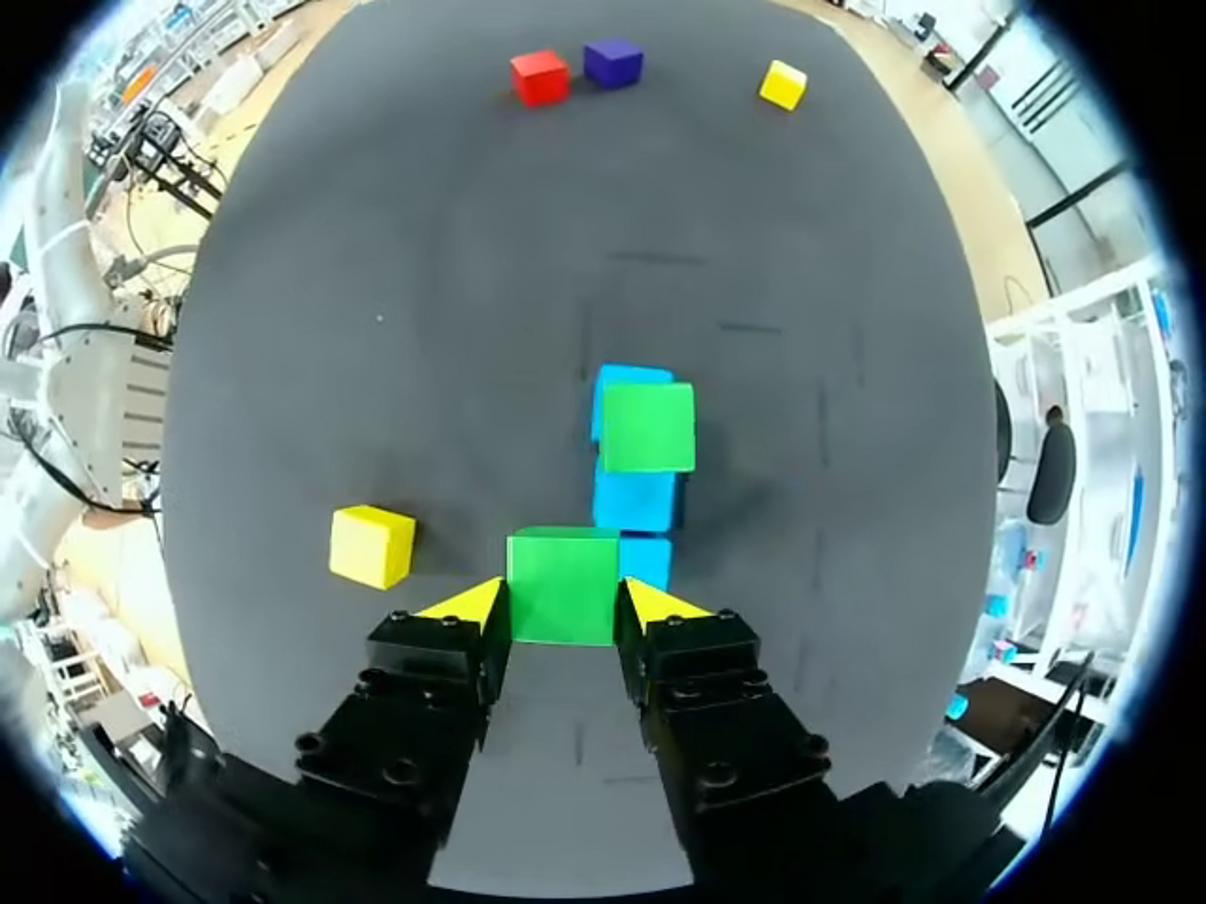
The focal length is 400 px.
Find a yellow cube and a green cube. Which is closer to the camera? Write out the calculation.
Yellow cube: pixel (370, 537), depth ≈ 15.2 cm
Green cube: pixel (647, 437), depth ≈ 12.7 cm
Compare the depths: 12.7 < 15.2
Closer: green cube
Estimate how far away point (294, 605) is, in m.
0.180
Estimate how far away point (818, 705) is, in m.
0.173
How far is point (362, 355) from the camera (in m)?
0.188
